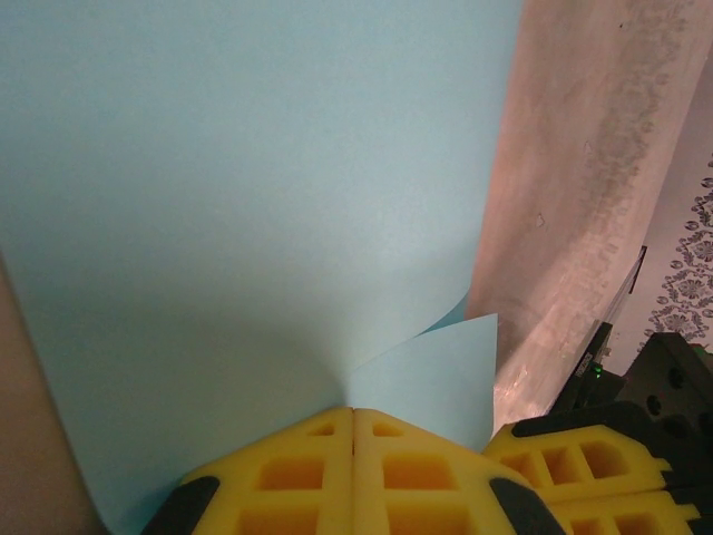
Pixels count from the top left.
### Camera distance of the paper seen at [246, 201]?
0.058 m.

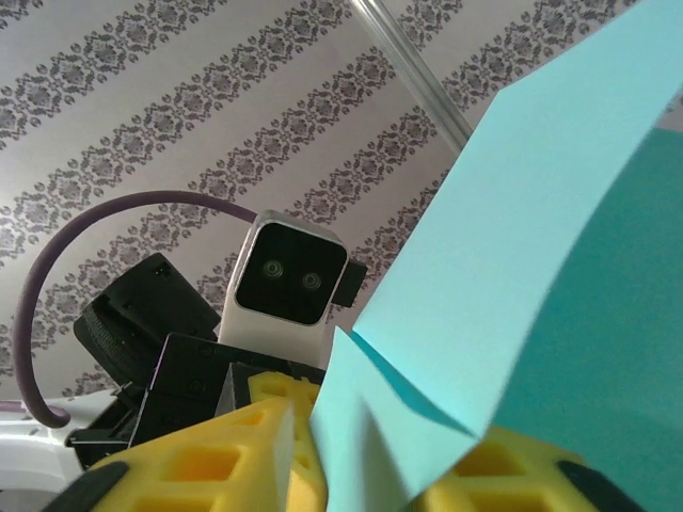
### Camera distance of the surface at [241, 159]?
0.728 m.

